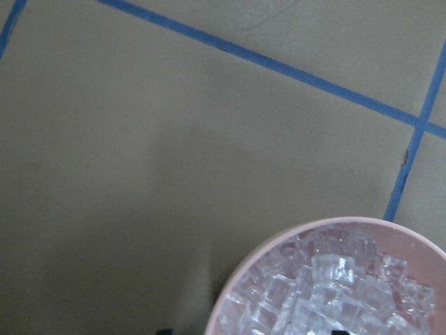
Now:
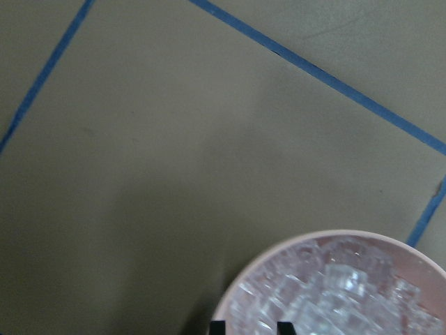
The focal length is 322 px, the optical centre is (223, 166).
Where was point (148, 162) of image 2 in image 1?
[108, 186]
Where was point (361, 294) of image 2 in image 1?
[351, 280]
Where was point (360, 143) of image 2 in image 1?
[323, 126]
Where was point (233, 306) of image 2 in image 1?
[223, 321]
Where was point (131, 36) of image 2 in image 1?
[65, 56]
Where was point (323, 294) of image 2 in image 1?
[314, 287]
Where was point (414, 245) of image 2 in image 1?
[393, 217]
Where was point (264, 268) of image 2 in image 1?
[249, 273]
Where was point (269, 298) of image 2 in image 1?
[258, 303]
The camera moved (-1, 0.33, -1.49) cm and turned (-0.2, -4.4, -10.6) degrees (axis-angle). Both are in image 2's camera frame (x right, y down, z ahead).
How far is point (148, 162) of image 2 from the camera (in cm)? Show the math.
In image 1: (108, 186)
Lens distortion: small
Without the rotation = (108, 186) rotated by (0.2, 4.4, 10.6) degrees = (134, 166)
Disparity in x = 134 - 148 = -14 px
Pixels from centre = 134 - 223 = -89 px
Depth = (focal length * move right - pixels from centre * move ahead) / disparity = (322 * (-1) - (-89) * (-1.49)) / (-14) = (-322 - 132.61) / (-14) = -454.61 / (-14) = 32.5 cm
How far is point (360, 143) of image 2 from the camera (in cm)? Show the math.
In image 1: (323, 126)
Lens distortion: small
Without the rotation = (323, 126) rotated by (0.2, 4.4, 10.6) degrees = (357, 146)
Disparity in x = 357 - 360 = -3 px, too small to triangulate
Estimated depth ~ 32.7 cm
